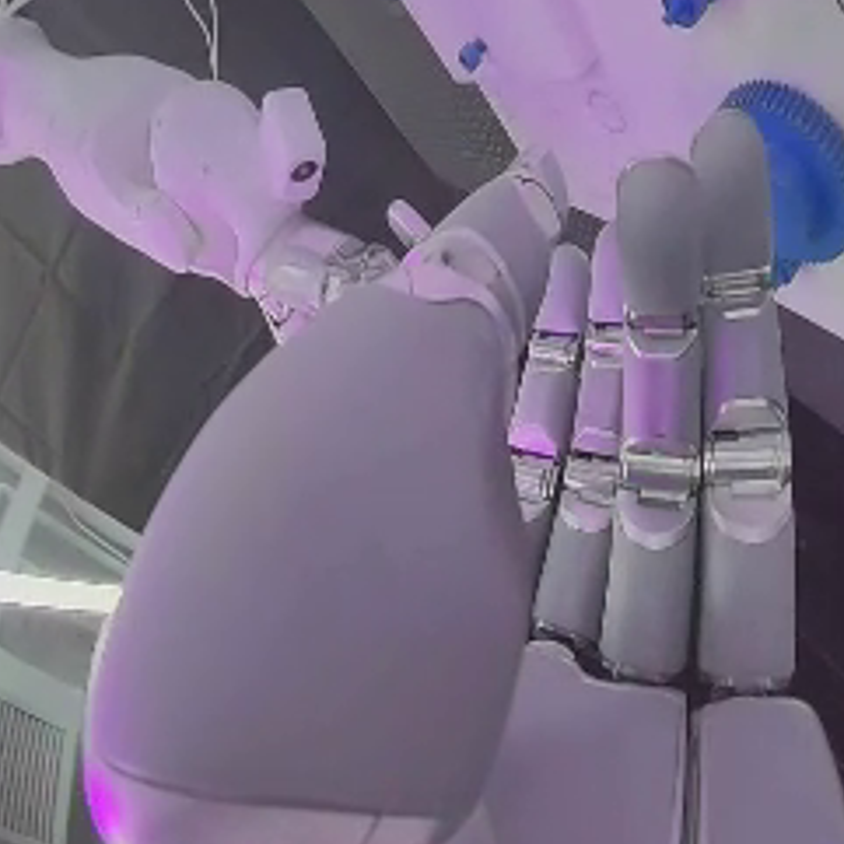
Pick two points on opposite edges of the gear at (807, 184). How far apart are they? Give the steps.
True size ≈ 5.4 cm
Edge pixels: (776, 80), (831, 262)
Size in pixels = √((831 − 776)² + (262 − 80)²) = 190 px
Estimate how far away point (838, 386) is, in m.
0.189
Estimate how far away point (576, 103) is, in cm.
24.9
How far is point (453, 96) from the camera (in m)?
0.406
